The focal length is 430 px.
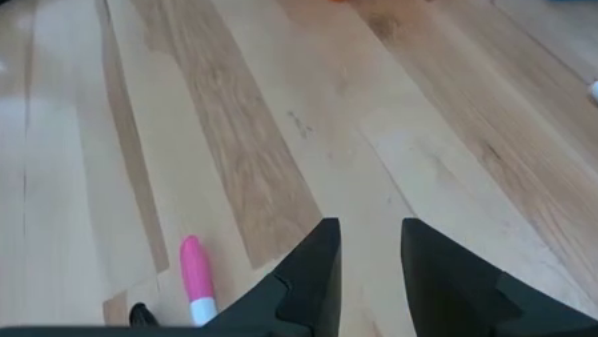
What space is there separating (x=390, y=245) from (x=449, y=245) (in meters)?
0.134

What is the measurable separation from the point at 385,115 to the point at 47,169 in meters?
0.241

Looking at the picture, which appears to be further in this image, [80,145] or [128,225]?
[80,145]

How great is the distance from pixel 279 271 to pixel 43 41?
421 millimetres

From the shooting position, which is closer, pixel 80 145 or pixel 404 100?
pixel 404 100

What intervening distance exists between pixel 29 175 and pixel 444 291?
330 millimetres

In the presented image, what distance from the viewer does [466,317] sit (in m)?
0.065

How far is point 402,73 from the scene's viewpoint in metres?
0.267

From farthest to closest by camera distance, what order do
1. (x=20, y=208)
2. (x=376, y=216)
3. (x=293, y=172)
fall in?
(x=20, y=208) → (x=293, y=172) → (x=376, y=216)

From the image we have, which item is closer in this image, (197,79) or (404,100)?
(404,100)

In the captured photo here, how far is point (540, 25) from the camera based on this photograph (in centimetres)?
25.3

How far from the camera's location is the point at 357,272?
21.6 centimetres

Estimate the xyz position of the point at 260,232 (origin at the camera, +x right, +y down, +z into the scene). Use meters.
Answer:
(-0.021, 0.035, 0.243)

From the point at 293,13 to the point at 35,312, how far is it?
10.13 inches

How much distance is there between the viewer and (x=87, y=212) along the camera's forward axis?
0.288 meters

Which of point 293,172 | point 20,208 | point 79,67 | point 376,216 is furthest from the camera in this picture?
point 79,67

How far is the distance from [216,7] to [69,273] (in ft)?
0.739

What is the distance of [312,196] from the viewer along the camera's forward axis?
0.244 metres

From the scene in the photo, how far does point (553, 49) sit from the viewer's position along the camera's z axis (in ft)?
0.795

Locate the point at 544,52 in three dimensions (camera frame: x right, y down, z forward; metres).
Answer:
(0.145, -0.069, 0.244)

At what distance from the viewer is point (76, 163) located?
314 mm

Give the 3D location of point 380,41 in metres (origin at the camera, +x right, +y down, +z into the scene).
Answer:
(0.055, -0.085, 0.286)

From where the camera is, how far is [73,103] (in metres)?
0.348
